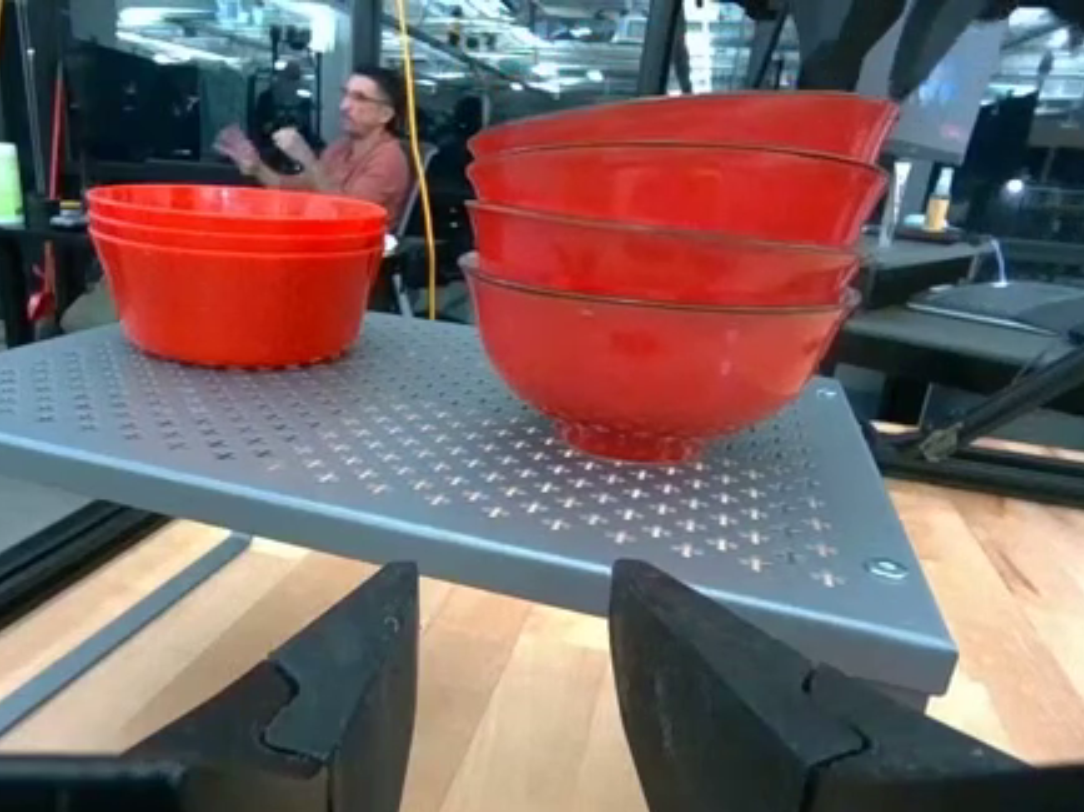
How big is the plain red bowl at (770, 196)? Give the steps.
Physical span ≈ 10.6 cm
Edges: (474, 163), (874, 205)
Span in the image = √((874 − 474)² + (205 − 163)²) = 402 px
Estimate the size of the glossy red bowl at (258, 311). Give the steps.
Physical span ≈ 10.0 cm
Edges: (114, 297), (361, 312)
Span in the image = √((361 − 114)² + (312 − 297)²) = 247 px
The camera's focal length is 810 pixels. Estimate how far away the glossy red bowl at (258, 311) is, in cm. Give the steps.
Depth = focal length × physical span ÷ span in the image = 810 × 10.0 ÷ 247 = 32.8 cm
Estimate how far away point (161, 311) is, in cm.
31.4
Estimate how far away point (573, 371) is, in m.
0.226
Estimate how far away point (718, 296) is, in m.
0.202
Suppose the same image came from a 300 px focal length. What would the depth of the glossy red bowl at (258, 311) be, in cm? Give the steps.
Depth = focal length × physical span ÷ span in the image = 300 × 10.0 ÷ 247 = 12.1 cm
